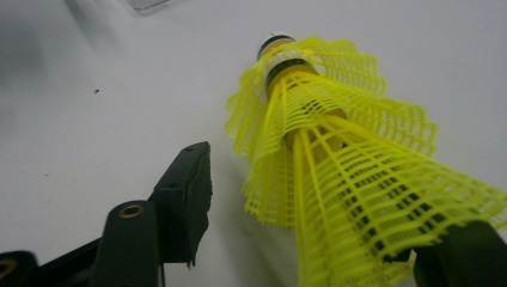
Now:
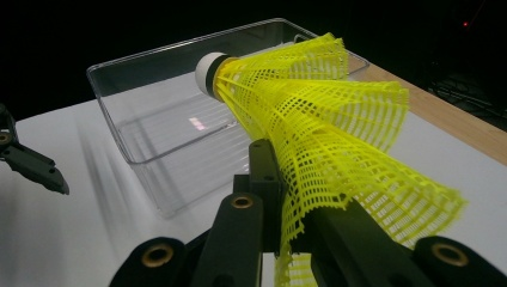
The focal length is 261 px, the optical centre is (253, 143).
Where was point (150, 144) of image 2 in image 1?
out of view
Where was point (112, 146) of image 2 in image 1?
out of view
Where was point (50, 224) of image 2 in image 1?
[20, 25]
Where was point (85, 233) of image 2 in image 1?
[58, 30]
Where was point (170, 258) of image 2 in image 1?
on the gripper
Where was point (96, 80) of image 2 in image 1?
out of view
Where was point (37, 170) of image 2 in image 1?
moved
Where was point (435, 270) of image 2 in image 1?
on the gripper
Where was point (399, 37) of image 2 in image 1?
out of view
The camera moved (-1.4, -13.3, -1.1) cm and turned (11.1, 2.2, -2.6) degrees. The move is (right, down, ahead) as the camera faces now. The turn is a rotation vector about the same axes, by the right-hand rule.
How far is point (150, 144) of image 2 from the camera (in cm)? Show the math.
Same point in image 1: out of view, so can't triangulate
Estimated depth ≈ 29.6 cm
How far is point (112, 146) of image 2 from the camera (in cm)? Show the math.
Same point in image 1: out of view, so can't triangulate
Estimated depth ≈ 29.3 cm
